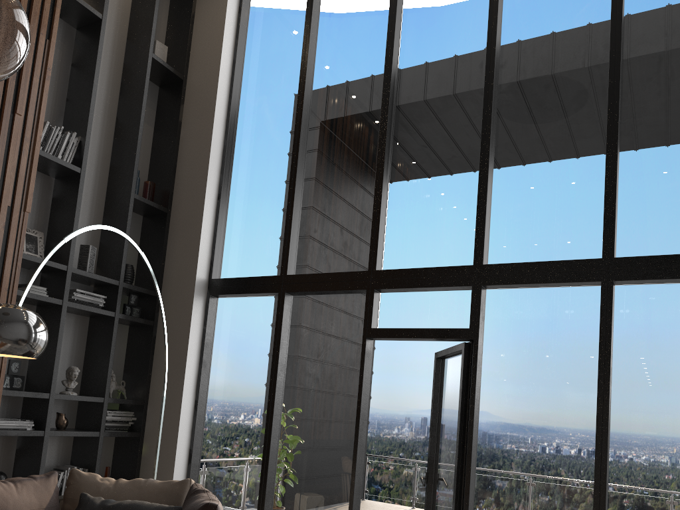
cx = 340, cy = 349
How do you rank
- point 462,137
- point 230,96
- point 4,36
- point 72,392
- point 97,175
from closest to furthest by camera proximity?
point 4,36 → point 462,137 → point 72,392 → point 97,175 → point 230,96

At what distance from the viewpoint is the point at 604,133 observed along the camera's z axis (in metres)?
3.99

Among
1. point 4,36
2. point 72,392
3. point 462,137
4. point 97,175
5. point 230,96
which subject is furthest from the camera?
point 230,96

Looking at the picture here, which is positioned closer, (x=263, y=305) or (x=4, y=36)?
(x=4, y=36)

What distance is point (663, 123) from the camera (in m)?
3.82

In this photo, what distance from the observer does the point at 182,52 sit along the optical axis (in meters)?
5.77

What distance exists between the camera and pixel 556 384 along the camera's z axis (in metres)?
3.93

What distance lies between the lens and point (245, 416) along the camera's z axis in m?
5.17

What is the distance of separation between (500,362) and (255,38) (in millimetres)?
4061

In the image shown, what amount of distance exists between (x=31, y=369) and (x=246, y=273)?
1968 mm

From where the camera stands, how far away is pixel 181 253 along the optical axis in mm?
5456

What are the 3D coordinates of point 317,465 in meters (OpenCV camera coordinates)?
(-0.18, 0.95, 4.74)

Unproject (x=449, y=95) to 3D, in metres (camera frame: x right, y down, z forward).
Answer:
(0.87, -2.01, 4.61)

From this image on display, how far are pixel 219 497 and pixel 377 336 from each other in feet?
6.84

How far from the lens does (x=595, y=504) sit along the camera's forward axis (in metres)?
3.61

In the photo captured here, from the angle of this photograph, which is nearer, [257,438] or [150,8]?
[257,438]

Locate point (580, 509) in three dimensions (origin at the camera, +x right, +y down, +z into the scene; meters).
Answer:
(1.55, 1.03, 3.75)

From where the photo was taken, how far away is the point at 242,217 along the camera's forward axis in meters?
5.50

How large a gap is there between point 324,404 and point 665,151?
119 inches

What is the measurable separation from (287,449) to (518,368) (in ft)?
6.64

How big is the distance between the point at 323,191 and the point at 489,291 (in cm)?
178

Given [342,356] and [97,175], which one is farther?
[97,175]

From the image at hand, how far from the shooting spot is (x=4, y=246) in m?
4.06
